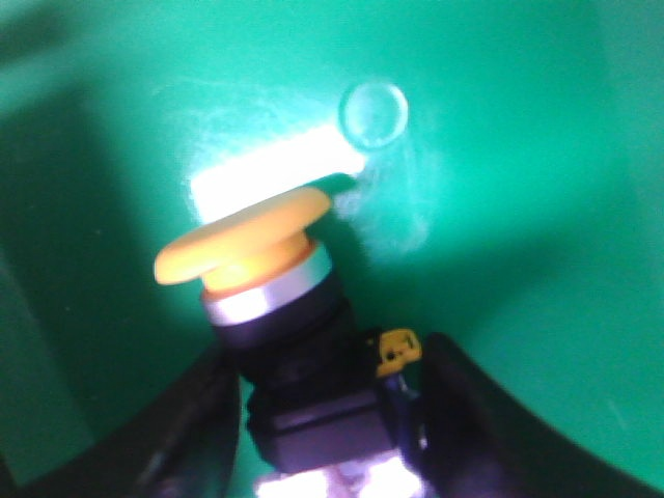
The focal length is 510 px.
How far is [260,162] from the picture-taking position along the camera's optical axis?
12.5 cm

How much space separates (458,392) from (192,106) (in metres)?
0.088

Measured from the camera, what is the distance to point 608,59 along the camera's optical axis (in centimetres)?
11.1

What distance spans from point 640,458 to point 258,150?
12.2 centimetres

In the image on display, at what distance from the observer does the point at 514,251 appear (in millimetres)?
122

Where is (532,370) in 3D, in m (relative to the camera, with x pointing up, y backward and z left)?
(-0.033, -0.128, -0.051)

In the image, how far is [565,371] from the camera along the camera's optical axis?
4.99 inches

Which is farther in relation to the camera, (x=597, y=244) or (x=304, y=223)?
(x=597, y=244)

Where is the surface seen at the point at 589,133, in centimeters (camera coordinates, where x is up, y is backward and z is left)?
(2.3, -11.4, -5.8)

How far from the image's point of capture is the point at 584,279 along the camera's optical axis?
12.2cm

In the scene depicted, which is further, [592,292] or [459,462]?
[592,292]

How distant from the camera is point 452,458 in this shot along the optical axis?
95mm

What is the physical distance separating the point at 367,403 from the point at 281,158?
61 mm

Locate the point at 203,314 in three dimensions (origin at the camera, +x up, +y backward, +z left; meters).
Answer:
(-0.021, -0.135, 0.033)

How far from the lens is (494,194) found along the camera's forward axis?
0.120 meters

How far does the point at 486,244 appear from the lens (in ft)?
0.401

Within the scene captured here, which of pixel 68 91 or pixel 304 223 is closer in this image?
pixel 304 223

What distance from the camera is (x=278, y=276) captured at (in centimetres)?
9.5

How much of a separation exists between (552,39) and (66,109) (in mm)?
116

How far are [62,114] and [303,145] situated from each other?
0.062 meters

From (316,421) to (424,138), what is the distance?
67 mm
